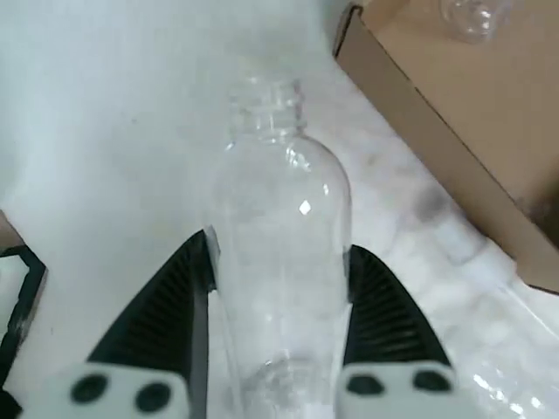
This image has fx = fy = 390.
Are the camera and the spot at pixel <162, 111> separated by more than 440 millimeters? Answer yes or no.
no
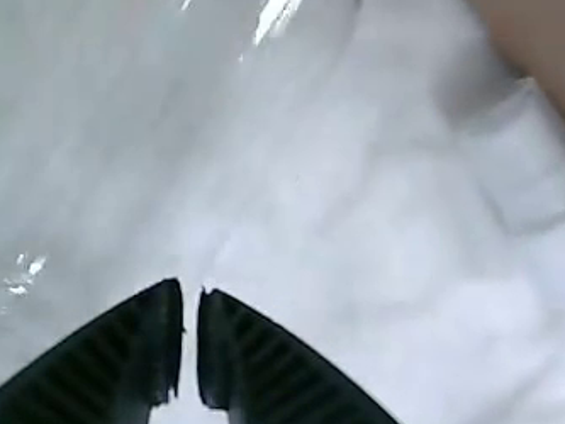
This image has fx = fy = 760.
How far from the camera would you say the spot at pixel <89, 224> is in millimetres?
153 millimeters
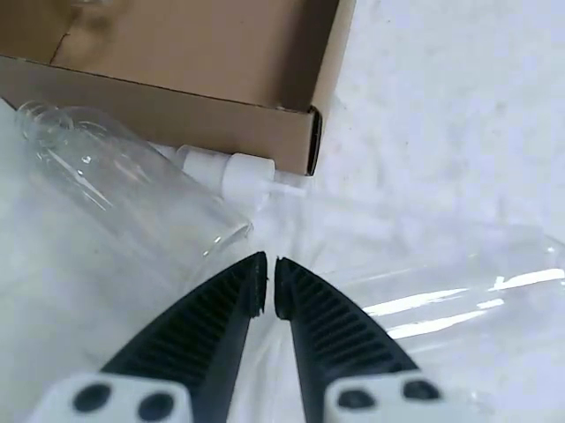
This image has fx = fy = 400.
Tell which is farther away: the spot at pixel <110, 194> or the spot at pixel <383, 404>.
the spot at pixel <110, 194>
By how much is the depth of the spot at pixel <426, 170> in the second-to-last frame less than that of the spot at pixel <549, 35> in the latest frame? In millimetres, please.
77 millimeters
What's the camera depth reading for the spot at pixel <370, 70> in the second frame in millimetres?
159 millimeters
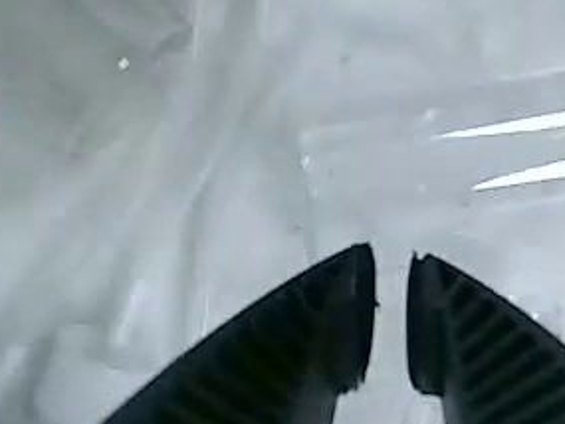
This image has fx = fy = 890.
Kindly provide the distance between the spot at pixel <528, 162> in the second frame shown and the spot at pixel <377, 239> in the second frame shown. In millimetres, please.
34 millimeters
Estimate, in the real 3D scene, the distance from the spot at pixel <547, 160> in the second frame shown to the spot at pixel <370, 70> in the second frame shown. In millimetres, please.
40 millimeters
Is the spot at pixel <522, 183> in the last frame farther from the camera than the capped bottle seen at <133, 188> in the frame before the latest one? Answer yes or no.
yes
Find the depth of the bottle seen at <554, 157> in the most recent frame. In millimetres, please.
218 millimeters
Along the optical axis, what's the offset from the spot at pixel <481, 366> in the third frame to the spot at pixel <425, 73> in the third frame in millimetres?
60 millimeters
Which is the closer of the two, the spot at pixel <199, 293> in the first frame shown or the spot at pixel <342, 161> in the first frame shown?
the spot at pixel <199, 293> in the first frame shown
